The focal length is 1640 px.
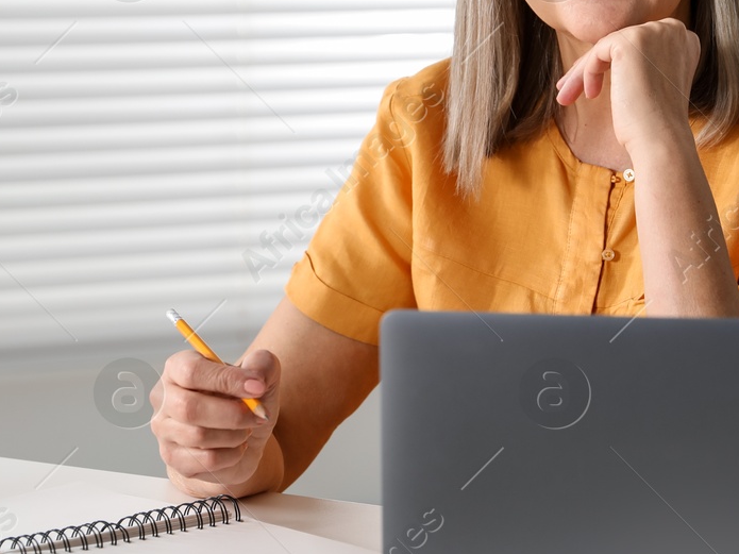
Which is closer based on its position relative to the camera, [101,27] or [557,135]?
[557,135]

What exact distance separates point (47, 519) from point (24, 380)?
7.49ft

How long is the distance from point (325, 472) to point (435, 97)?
2199 mm

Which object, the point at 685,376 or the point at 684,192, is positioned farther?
the point at 684,192

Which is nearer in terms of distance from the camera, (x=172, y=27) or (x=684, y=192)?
(x=684, y=192)

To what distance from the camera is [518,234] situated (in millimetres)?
1692

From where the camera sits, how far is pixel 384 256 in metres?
1.73

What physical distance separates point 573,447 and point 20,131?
2619 millimetres

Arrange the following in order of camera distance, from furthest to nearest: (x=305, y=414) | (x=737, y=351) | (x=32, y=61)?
1. (x=32, y=61)
2. (x=305, y=414)
3. (x=737, y=351)

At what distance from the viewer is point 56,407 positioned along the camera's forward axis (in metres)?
3.61

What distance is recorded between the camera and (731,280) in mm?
1384

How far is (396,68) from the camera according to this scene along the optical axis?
12.3ft

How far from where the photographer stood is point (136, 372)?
11.9ft

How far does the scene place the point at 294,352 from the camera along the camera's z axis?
1.72m

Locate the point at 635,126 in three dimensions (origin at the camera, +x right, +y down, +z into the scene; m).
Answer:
(0.23, -0.13, 1.42)

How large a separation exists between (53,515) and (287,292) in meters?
0.47

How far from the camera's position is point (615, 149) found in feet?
5.55

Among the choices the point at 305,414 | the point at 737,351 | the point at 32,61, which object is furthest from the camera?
the point at 32,61

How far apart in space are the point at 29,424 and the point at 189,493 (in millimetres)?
2207

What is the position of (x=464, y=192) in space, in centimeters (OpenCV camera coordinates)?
(10, -9, 171)

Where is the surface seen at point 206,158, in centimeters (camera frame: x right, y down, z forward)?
(-36, -26, 361)

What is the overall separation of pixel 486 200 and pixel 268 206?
6.62 ft

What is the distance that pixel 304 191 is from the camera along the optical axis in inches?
147
